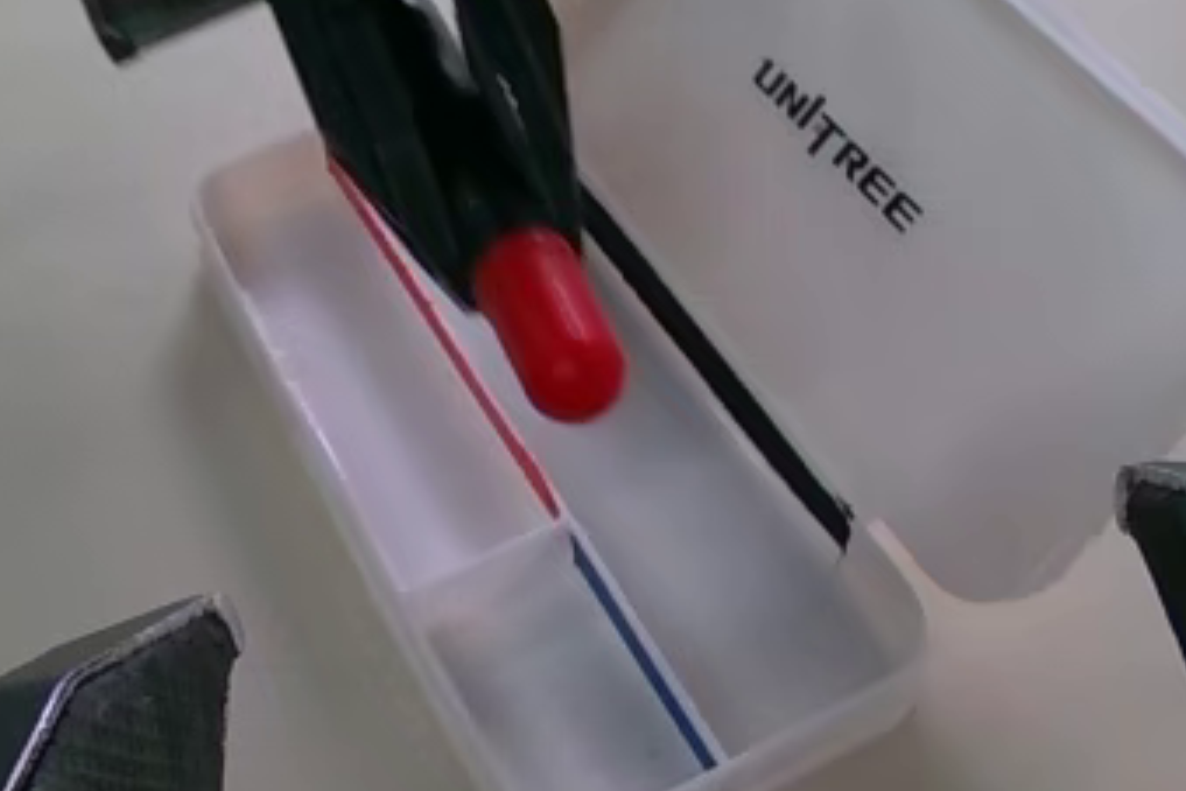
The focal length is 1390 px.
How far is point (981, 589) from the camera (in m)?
0.246
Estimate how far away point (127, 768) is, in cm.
8.2
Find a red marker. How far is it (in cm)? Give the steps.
Pixel: (530, 281)
Opposite edges: (505, 236), (594, 414)
Size in the image = √((594 − 505)² + (414 − 236)²) = 199 px
Actual size ≈ 3.2 cm
Depth = focal length × actual size ÷ size in the image = 1390 × 3.2 ÷ 199 = 22.4 cm
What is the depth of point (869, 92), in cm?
26.2
